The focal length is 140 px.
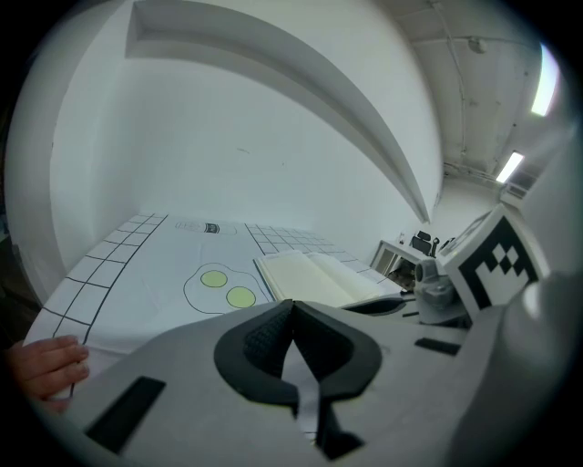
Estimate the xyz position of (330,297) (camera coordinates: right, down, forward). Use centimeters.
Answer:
(7.7, 13.0, 25.7)

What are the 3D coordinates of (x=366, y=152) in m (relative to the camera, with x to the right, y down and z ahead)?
(0.500, -0.541, 0.781)

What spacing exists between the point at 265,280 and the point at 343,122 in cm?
85.1

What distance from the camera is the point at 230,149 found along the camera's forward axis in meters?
0.428

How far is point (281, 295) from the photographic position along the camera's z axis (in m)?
0.231

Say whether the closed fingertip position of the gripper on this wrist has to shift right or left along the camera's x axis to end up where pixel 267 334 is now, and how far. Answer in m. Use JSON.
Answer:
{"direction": "left", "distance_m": 0.022}

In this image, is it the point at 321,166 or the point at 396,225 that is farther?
the point at 396,225

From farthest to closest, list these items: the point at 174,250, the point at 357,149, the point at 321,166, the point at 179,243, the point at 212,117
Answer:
the point at 357,149, the point at 321,166, the point at 212,117, the point at 179,243, the point at 174,250

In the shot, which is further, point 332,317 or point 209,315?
point 209,315

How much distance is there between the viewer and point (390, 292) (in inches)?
12.86

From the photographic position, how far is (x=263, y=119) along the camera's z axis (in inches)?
17.21

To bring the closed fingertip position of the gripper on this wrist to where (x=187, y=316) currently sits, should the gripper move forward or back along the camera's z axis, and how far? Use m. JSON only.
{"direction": "forward", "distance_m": 0.024}

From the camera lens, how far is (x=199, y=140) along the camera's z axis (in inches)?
14.26

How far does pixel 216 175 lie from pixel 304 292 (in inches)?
18.80

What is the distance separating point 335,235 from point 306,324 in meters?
0.889

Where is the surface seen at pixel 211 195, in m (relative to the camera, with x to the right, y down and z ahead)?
(-0.297, -0.139, 0.458)

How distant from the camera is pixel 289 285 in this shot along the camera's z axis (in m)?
0.261

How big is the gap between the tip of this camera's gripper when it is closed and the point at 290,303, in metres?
0.014

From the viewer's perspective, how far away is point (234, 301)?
18.7 centimetres

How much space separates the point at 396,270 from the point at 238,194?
3546 mm

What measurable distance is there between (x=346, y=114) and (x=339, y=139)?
0.541 feet

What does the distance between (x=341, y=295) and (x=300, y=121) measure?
2.189ft

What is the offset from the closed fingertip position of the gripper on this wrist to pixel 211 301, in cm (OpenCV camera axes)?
(-12.5, 4.6, 6.2)

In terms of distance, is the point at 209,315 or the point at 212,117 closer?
the point at 209,315

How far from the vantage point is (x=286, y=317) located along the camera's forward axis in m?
0.090

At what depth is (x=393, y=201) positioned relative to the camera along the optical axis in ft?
4.129

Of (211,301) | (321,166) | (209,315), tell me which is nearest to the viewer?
(209,315)
